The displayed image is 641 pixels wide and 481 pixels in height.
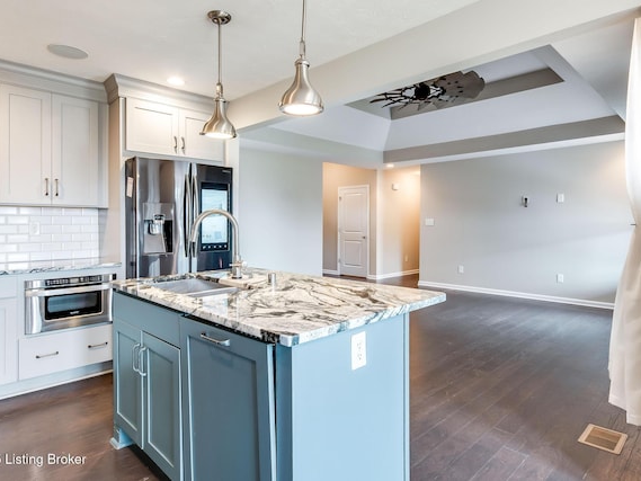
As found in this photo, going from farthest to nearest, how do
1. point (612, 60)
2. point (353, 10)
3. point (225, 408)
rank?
point (612, 60)
point (353, 10)
point (225, 408)

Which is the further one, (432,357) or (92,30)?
(432,357)

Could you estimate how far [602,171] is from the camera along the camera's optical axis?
17.9 ft

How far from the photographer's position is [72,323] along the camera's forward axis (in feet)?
10.1

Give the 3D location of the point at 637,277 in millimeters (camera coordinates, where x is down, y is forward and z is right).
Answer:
(179, 1917, 1525)

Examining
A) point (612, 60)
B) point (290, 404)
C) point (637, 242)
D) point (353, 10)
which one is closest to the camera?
point (290, 404)

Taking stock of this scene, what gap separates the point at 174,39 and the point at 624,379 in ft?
11.0

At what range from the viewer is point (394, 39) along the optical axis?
2.66 m

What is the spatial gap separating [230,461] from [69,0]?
2543 mm

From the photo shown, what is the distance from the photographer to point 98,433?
7.77 ft

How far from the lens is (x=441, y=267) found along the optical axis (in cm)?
730

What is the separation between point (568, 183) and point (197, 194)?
519 cm

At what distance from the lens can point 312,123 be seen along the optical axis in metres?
5.57

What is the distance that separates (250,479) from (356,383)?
1.51ft

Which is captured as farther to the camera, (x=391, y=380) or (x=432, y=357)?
(x=432, y=357)

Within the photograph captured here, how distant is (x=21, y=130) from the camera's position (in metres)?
3.10

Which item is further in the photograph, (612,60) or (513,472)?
(612,60)

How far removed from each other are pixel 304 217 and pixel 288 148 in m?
1.32

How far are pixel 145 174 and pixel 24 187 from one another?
2.97 feet

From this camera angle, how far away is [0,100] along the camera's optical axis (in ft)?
9.87

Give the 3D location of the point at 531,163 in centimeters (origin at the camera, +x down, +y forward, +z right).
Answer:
(-118, 612, 324)

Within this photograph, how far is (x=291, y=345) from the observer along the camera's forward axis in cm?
113

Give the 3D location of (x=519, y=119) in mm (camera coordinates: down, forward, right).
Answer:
(-1642, 5422, 2718)
